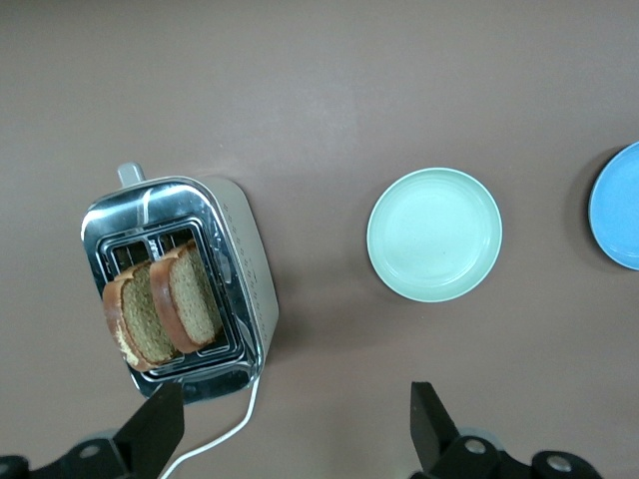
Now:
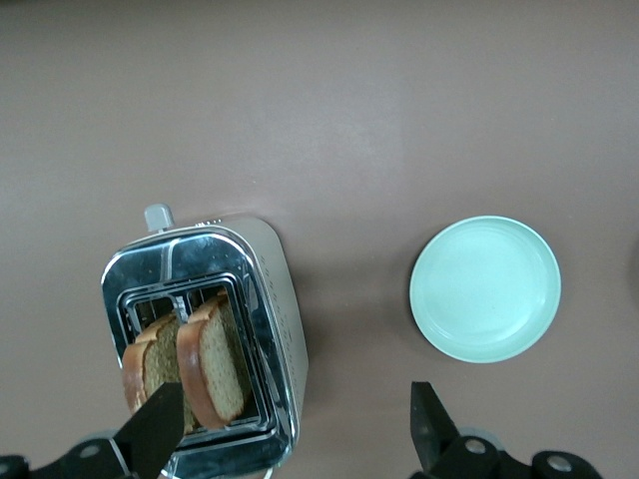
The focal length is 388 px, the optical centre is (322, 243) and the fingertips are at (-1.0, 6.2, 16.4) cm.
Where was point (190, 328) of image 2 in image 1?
[160, 264]
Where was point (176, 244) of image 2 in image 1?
[145, 194]
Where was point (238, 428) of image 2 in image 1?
[210, 355]
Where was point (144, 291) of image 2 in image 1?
[120, 237]
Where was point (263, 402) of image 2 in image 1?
[230, 331]
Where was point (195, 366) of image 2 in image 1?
[166, 295]
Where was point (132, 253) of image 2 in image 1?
[107, 204]
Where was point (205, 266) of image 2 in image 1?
[172, 212]
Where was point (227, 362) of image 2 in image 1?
[197, 297]
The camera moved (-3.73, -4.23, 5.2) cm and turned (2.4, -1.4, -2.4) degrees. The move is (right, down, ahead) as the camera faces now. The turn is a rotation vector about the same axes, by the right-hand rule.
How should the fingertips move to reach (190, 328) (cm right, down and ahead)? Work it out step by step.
Match in image 1: (160, 264)
Lens distortion: small
Corrected for the turn = (160, 264) rotated by (-2.4, 1.4, 2.4) degrees = (170, 273)
Parallax in y = 273 - 328 = -55 px
Pixels from centre = 273 - 243 = 30 px
Depth = (focal length * move down - pixels from centre * move ahead) / parallax = (388 * (-4.23) - 30 * 5.2) / (-55) = (-1641.24 - 156) / (-55) = -1797.24 / (-55) = 32.7 cm
Right of the camera = (x - centre x) * depth / focal length = (190 - 322) * 32.7 / 388 = -11.1 cm
Down from the camera = (y - centre y) * depth / focal length = (328 - 243) * 32.7 / 388 = 7.2 cm
Offset = (right, down, depth) - fingertips = (-11.1, 7.2, 32.7) - (-1.0, 6.2, 16.4) = (-10.1, 1.0, 16.3) cm
Would the fingertips close on that exact spot? no
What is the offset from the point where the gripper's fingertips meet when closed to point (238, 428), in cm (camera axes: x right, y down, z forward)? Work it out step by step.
Match in image 1: (210, 355)
Lens distortion: small
Corrected for the turn = (210, 355) rotated by (-2.4, 1.4, 2.4) degrees = (214, 367)
Parallax in y = 367 - 428 = -61 px
Pixels from centre = 367 - 243 = 124 px
Depth = (focal length * move down - pixels from centre * move ahead) / parallax = (388 * (-4.23) - 124 * 5.2) / (-61) = (-1641.24 - 644.8) / (-61) = -2286.04 / (-61) = 37.5 cm
Right of the camera ~ -8.2 cm
Down from the camera ~ 18.0 cm
Offset = (right, down, depth) - fingertips = (-8.2, 18.0, 37.5) - (-1.0, 6.2, 16.4) = (-7.2, 11.8, 21.1) cm
Would the fingertips close on that exact spot? no
